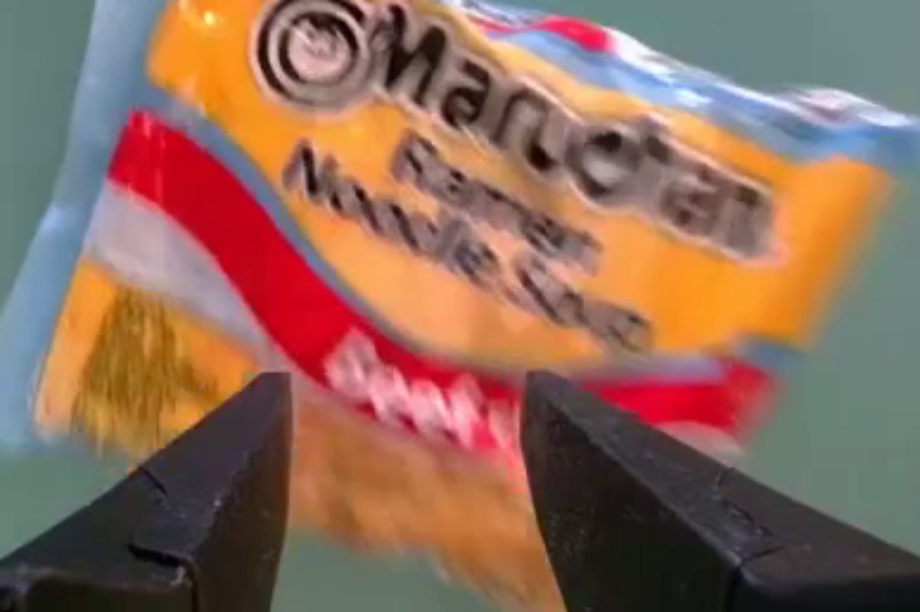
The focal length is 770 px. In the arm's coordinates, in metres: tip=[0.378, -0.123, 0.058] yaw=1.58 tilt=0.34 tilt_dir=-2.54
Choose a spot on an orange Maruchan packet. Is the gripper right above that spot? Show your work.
Orange Maruchan packet: at (475, 193)
Going straight down, the gripper lands at: (441, 391)
Error right in the image ≈ 0.004 m
Error up in the image ≈ 0.033 m
Image right, in the arm's axes = (cos(yaw), sin(yaw)) = (cos(1.58), sin(1.58)) = (-0.009, 1.000)
Image up, in the arm's axes = (-sin(yaw), cos(yaw)) = (-1.000, -0.009)
Move = error right · image right + error up · image up = 0.004 · (-0.009, 1.000) + 0.033 · (-1.000, -0.009) = (-0.033, 0.004) m
Goal = tip + move = (0.378, -0.123) + (-0.033, 0.004) = (0.345, -0.119) m
Length of the move = √((-0.033)² + 0.004²) = 0.033 m
Lined up (within 0.02 m)? 0.033 ≥ 0.02, so no
